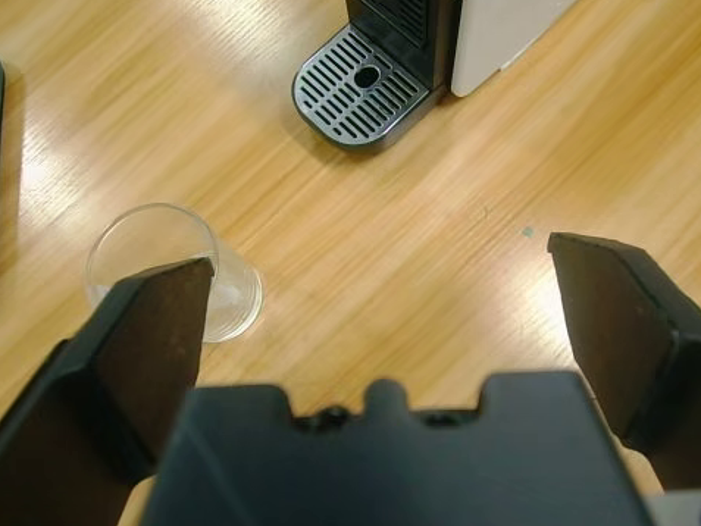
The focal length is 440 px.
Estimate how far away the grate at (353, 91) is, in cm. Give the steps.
Actual size: about 7.5 cm
Endpoints: (317, 128), (389, 56)
Apparent size = sqrt((389 - 317)^2 + (128 - 56)^2) = 102 px
Distance from the camera = focal length * actual size / apparent size = 440 * 7.5 / 102 = 32.4 cm
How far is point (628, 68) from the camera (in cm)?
33.0
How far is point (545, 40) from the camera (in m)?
0.34
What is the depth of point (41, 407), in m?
0.07
